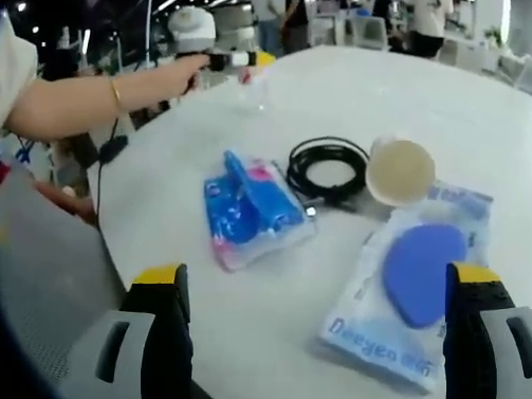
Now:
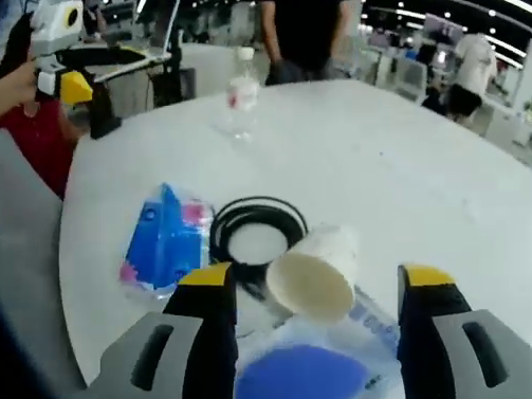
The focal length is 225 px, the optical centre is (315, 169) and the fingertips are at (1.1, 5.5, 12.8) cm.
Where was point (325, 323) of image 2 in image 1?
[417, 207]
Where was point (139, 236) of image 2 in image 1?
[213, 212]
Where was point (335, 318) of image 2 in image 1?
[421, 201]
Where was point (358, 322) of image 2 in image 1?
[436, 199]
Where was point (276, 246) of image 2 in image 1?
[345, 171]
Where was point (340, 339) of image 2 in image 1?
[432, 215]
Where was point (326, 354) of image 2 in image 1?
[430, 228]
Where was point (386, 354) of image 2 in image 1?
[468, 214]
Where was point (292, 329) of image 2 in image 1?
[398, 219]
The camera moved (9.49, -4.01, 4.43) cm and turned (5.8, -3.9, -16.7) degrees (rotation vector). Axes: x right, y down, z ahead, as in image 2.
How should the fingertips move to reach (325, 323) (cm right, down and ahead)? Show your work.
In image 1: (417, 207)
Lens distortion: too large to triangulate
Depth ≈ 16.1 cm
Right of the camera ≈ 0.9 cm
Down from the camera ≈ 13.3 cm
Offset = (right, down, depth) - fingertips = (0.9, 13.3, 16.1) - (1.1, 5.5, 12.8) = (-0.2, 7.8, 3.3) cm
Between the fingers? no
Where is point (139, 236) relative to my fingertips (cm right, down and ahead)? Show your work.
In image 1: (213, 212)
Lens distortion: too large to triangulate
Depth ≈ 19.3 cm
Right of the camera ≈ -20.5 cm
Down from the camera ≈ 7.9 cm
Offset = (right, down, depth) - fingertips = (-20.5, 7.9, 19.3) - (1.1, 5.5, 12.8) = (-21.6, 2.4, 6.5) cm
Between the fingers? no
